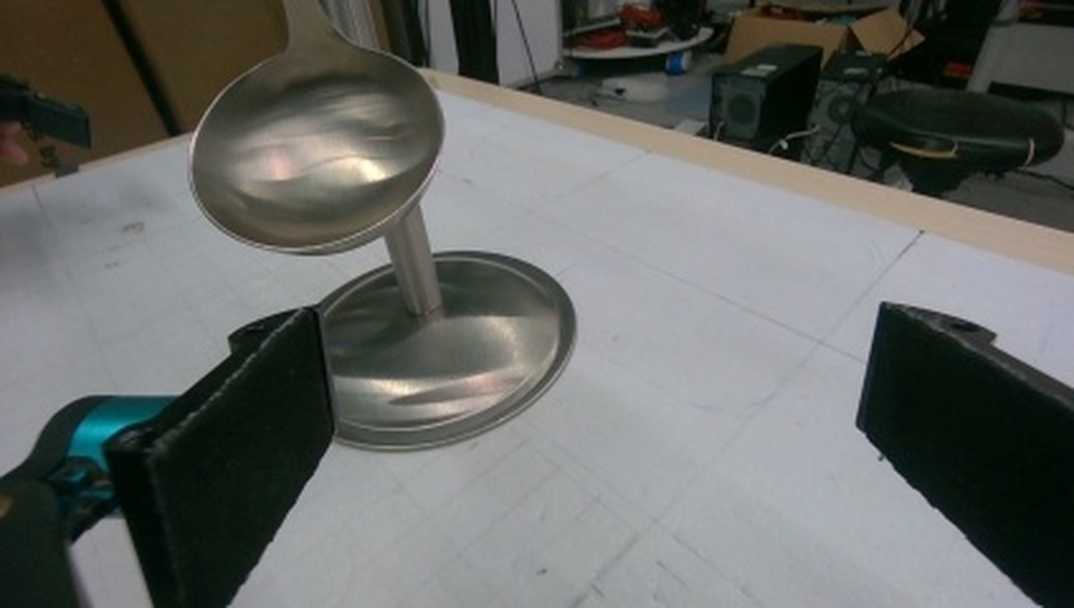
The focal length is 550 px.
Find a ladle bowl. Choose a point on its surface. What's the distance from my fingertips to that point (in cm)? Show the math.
Where the fingertips would meet: pixel (580, 335), depth ~ 11.2 cm
Ladle bowl: pixel (315, 158), depth ~ 22.2 cm
Ahead = object depth - fingertip depth = 22.2 - 11.2 = 11.0 cm
Right of the fingertips ~ -9.8 cm
Down from the fingertips ~ -6.5 cm
Distance = sqrt(ahead**2 + right**2 + down**2) = sqrt(11.0**2 + (-9.8)**2 + (-6.5)**2) = 16.1 cm
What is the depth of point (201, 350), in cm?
28.7
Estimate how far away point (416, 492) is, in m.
0.209
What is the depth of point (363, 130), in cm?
22.2
